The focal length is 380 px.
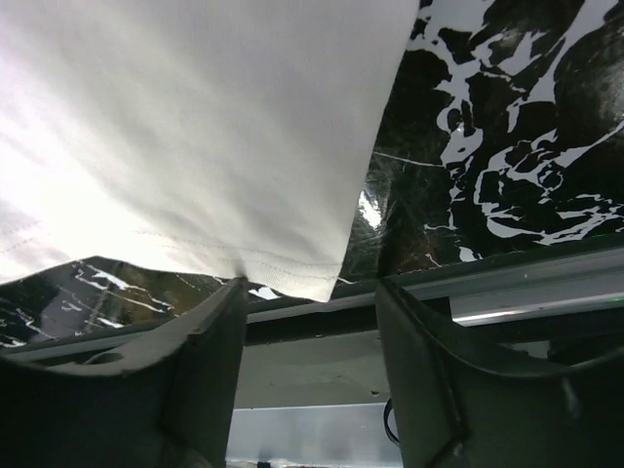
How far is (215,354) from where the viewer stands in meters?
0.103

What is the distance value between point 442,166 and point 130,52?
0.260ft

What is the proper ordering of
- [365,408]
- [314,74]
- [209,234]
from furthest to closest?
[365,408] > [209,234] > [314,74]

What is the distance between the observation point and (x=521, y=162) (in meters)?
0.097

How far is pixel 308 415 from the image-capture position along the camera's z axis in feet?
1.091

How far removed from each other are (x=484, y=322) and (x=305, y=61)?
140 mm

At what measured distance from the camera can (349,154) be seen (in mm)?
100

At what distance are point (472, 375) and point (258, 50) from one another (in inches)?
2.93

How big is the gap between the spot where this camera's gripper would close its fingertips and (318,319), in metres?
0.053

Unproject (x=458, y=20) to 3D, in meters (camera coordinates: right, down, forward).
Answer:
(0.027, -0.041, 0.072)

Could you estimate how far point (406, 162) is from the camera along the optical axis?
0.101 meters

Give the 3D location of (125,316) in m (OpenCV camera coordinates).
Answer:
(-0.102, 0.042, 0.202)

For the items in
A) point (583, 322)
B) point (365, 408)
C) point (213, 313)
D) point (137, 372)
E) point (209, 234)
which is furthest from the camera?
point (365, 408)

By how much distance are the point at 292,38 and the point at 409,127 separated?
3.4cm

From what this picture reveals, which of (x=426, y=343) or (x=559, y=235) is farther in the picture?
(x=559, y=235)

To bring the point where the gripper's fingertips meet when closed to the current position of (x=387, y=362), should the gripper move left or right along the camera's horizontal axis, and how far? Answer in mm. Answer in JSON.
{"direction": "right", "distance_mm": 27}

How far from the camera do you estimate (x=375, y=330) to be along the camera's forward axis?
0.188 metres

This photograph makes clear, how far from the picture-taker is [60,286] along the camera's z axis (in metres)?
0.179

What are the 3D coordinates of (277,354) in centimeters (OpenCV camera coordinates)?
(-2.3, 6.8, 22.5)

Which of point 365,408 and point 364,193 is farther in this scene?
point 365,408

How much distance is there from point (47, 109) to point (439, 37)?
0.095 metres

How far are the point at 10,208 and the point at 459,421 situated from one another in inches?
6.07

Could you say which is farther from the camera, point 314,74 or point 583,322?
point 583,322

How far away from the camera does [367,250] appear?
135 mm

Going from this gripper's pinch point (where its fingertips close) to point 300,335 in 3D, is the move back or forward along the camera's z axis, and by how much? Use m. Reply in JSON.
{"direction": "forward", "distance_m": 0.054}

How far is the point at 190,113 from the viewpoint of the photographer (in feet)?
0.308

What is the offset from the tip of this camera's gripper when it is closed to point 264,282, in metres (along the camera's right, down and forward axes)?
(-0.019, -0.001, 0.007)
